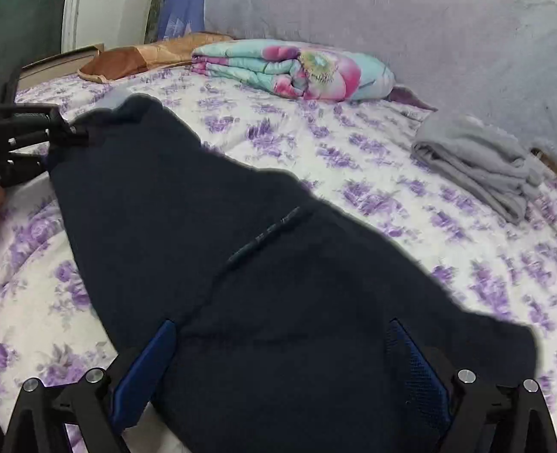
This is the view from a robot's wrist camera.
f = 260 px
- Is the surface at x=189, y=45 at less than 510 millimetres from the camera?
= no
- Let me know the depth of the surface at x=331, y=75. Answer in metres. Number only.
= 0.46
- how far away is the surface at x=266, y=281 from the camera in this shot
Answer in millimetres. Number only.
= 127
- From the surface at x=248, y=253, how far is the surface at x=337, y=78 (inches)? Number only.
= 19
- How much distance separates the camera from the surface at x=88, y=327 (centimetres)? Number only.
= 11
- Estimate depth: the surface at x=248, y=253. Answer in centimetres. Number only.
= 14
